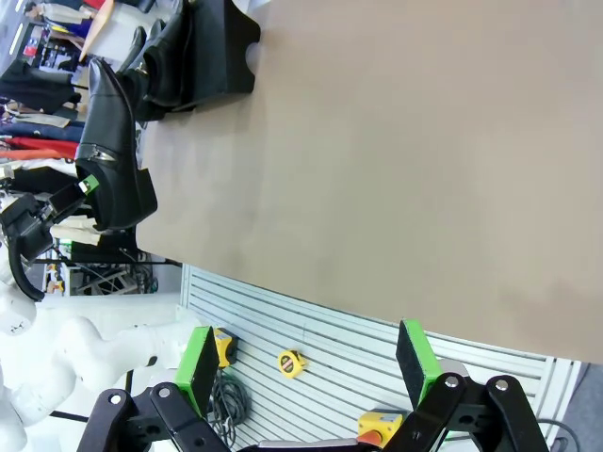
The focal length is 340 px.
- Can you measure the yellow tape measure @ <290, 362> to point <568, 419>?
- 56.3 centimeters.
- Can you measure the stand @ <214, 46> to the held shoe @ <109, 155>?
- 31.8 centimeters.
- Can you measure point <254, 179> to point <50, 139>?
- 149.4 centimeters.
- Can you measure point <194, 293> to point <543, 193>?
- 93.9 centimeters.
- Can you measure point <476, 330> to point <433, 64>?
- 34.4 centimeters.
- How much distance separates the camera from the yellow tape measure @ <290, 362>?
- 70.8 centimeters.
- Tell me the distance from the viewpoint to the stand @ <214, 46>.
- 59.2 centimeters.
